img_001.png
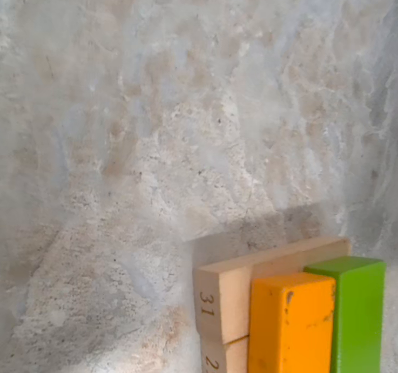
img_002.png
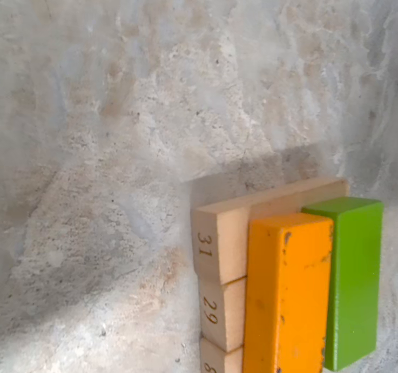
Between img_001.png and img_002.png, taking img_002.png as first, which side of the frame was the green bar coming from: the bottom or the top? the top
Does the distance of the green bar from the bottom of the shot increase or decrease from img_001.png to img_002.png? increase
